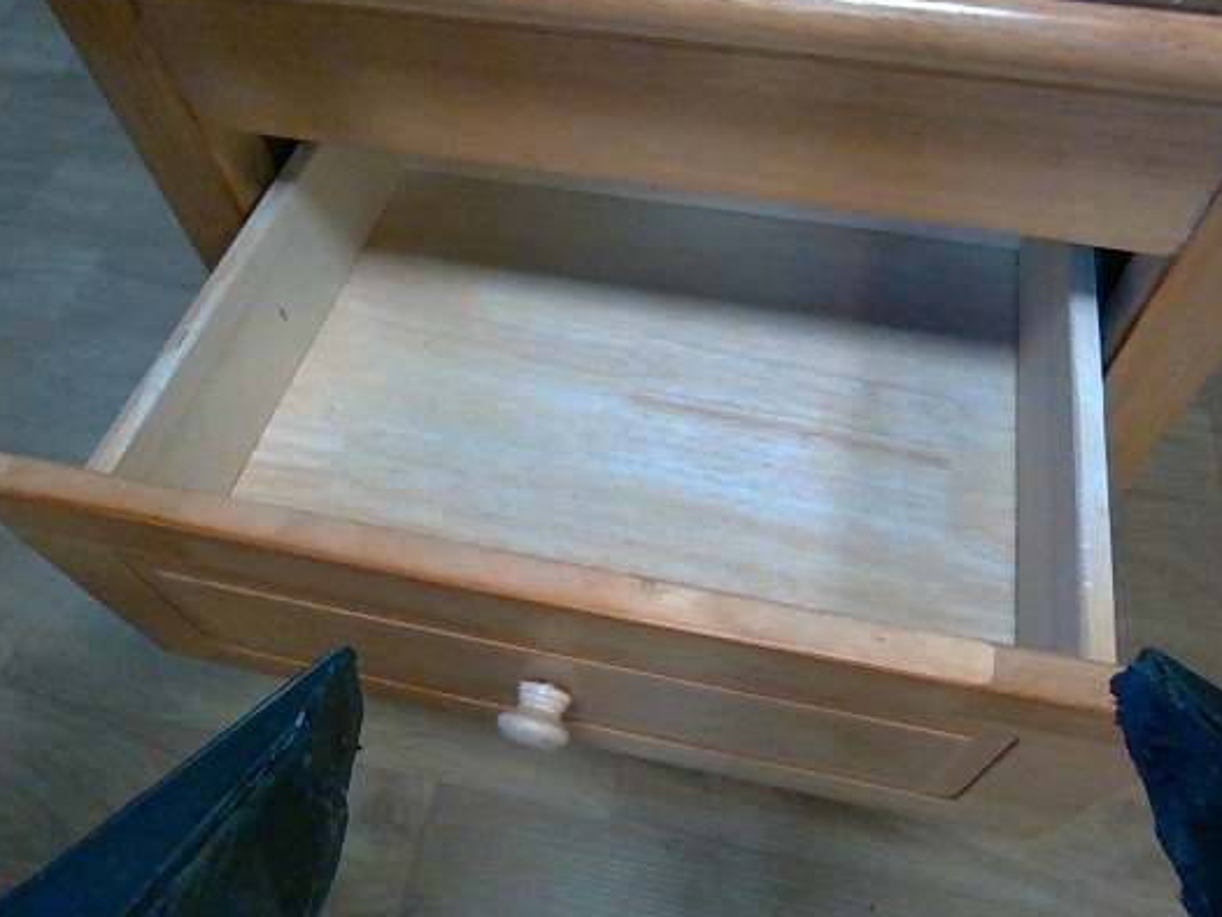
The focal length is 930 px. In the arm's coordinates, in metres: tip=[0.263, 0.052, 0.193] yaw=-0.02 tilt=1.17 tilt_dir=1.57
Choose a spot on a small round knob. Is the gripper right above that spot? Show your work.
Small round knob: pixel (534, 713)
Where the gripper would land: below the image
Offset right in the image ≈ -0.053 m
Offset up in the image ≈ 0.073 m
Image right, in the arm's axes = (cos(yaw), sin(yaw)) = (cos(-0.02), sin(-0.02)) = (1.000, -0.020)
Image up, in the arm's axes = (-sin(yaw), cos(yaw)) = (0.020, 1.000)
Move = offset right · image right + offset up · image up = -0.053 · (1.000, -0.020) + 0.073 · (0.020, 1.000) = (-0.052, 0.074) m
New position = tip + move = (0.263, 0.052) + (-0.052, 0.074) = (0.211, 0.126) m
Length of the move = √((-0.052)² + 0.074²) = 0.090 m
Lined up (within 0.02 m)? 0.090 ≥ 0.02, so no
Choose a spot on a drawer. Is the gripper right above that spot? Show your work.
Drawer: pixel (254, 338)
Where the gripper would land: below the image
Offset right in the image ≈ -0.184 m
Offset up in the image ≈ 0.234 m
Image right, in the arm's axes = (cos(yaw), sin(yaw)) = (cos(-0.02), sin(-0.02)) = (1.000, -0.020)
Image up, in the arm's axes = (-sin(yaw), cos(yaw)) = (0.020, 1.000)
Move = offset right · image right + offset up · image up = -0.184 · (1.000, -0.020) + 0.234 · (0.020, 1.000) = (-0.179, 0.238) m
New position = tip + move = (0.263, 0.052) + (-0.179, 0.238) = (0.084, 0.290) m
Length of the move = √((-0.179)² + 0.238²) = 0.298 m
Lined up (within 0.02 m)? 0.298 ≥ 0.02, so no
